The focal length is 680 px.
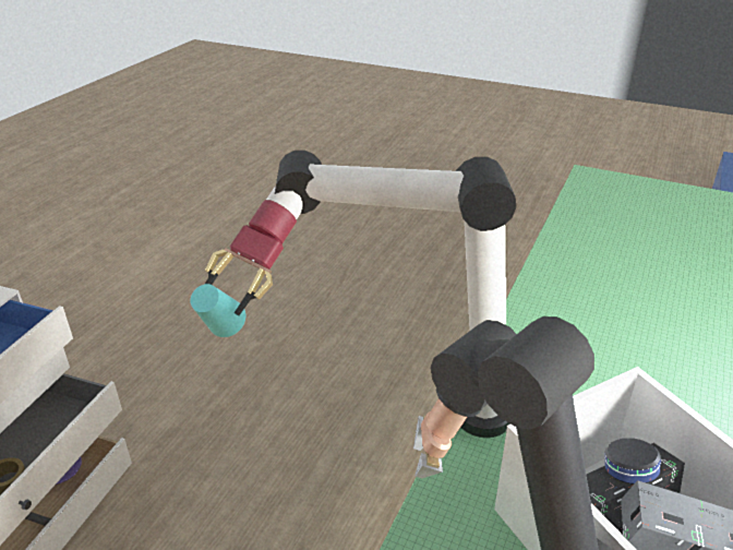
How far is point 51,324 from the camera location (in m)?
1.931

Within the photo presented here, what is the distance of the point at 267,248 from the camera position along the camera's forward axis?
1271 millimetres

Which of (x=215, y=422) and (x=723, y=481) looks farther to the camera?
(x=215, y=422)

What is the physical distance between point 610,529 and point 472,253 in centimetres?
48.2

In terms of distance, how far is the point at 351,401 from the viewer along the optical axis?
99.92 inches

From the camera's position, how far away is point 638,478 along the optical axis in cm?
109.3

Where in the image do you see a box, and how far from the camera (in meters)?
(683, 523), 1.008 meters

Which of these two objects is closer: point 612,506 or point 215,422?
point 612,506

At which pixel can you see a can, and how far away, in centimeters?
[632, 461], 110.3 centimeters

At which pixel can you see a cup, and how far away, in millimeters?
[217, 310], 1214 millimeters

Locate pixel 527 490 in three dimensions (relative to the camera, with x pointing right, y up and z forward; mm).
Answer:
(268, -359, 1141)

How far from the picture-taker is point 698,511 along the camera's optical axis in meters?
1.030

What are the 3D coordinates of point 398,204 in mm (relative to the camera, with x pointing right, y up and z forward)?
(57, 125, 1211)

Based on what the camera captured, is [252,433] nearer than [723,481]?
No

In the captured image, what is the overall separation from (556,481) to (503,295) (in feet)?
1.469

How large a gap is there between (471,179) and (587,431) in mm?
525

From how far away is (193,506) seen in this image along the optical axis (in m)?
2.160

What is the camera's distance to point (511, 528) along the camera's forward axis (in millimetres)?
1228

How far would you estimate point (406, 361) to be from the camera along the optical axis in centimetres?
271.5

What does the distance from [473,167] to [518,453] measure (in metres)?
0.479
